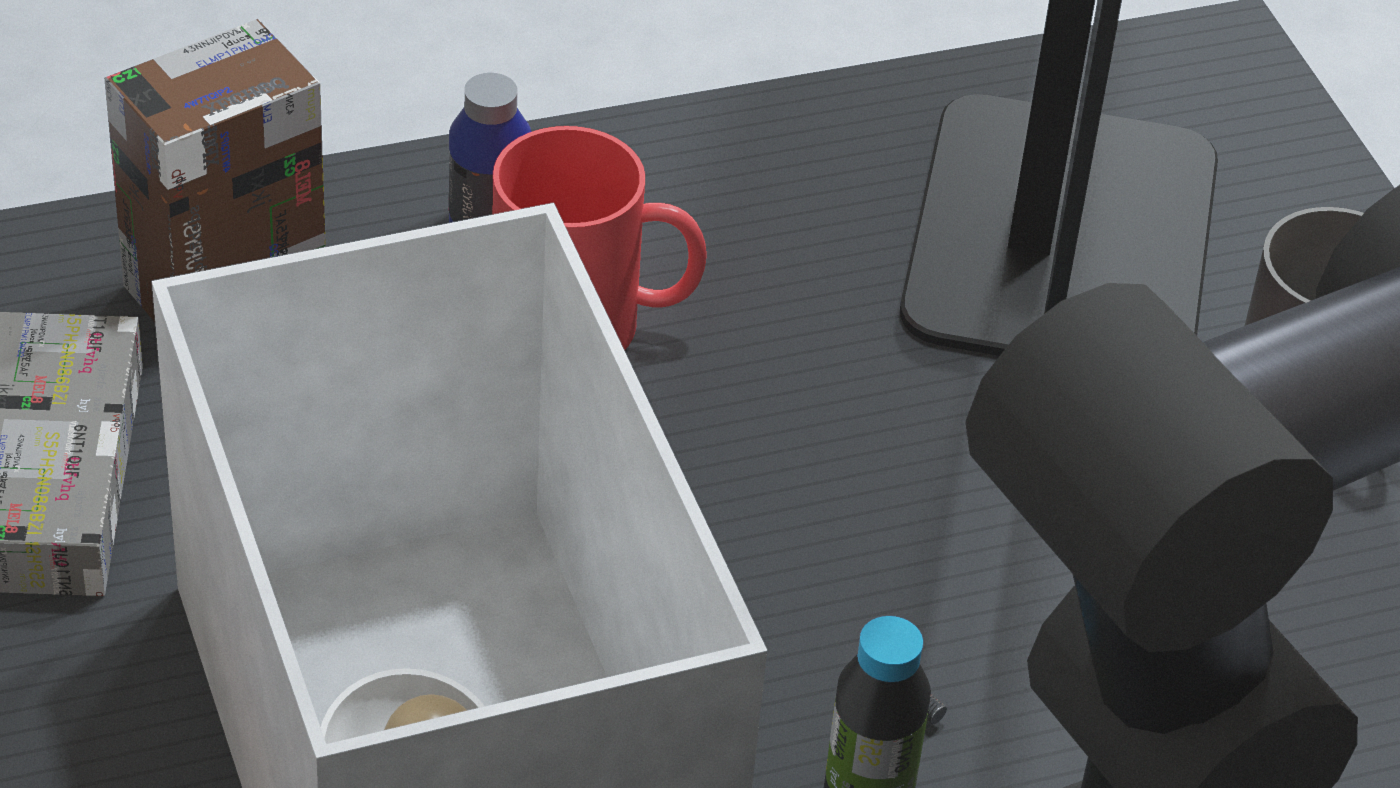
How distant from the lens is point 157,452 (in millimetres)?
1779

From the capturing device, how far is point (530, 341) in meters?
1.665

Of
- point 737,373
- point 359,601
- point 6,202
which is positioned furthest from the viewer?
point 6,202

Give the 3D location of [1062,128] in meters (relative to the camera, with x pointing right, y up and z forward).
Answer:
(0.204, 0.150, 1.850)

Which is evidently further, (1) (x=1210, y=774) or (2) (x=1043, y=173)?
(2) (x=1043, y=173)

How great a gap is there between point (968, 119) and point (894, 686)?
1.773 ft

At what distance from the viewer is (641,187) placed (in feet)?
5.866

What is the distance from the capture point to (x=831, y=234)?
1.934 metres

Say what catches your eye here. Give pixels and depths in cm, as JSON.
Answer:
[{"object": "monitor", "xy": [1016, 211], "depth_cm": 189.9}]

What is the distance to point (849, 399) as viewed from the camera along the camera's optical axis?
1.838 metres

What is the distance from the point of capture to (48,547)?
1677 millimetres

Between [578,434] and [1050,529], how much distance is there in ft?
1.266

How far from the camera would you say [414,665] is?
1680 mm

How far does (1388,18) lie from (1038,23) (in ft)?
1.280

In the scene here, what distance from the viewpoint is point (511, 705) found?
54.57 inches

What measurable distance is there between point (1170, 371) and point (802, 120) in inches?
29.25

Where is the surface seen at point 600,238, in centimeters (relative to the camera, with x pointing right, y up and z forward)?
(-5.4, 8.4, 177.4)

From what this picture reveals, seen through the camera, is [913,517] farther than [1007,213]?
No
